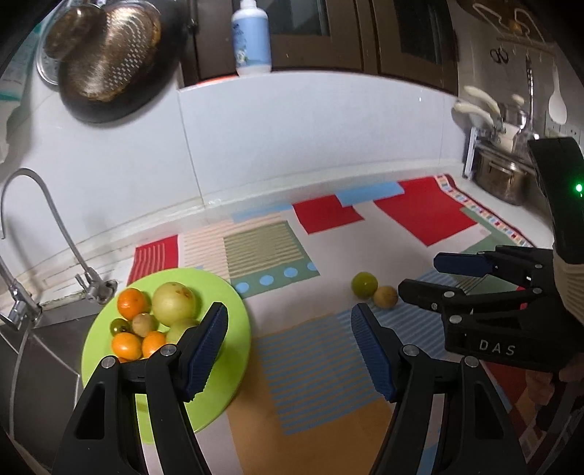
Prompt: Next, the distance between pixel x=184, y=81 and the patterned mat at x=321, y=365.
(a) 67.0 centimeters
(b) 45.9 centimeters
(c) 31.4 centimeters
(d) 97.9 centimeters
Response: b

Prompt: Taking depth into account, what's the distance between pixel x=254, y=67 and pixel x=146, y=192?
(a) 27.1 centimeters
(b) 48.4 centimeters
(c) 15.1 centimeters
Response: a

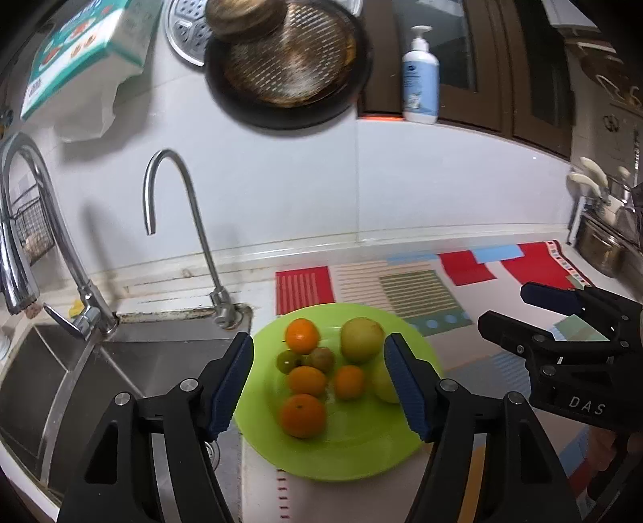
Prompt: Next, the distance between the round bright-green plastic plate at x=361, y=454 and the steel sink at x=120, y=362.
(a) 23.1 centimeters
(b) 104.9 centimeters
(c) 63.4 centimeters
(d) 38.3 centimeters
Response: d

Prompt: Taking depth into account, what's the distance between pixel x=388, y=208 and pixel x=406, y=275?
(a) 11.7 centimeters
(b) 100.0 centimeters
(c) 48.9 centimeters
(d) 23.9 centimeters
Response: a

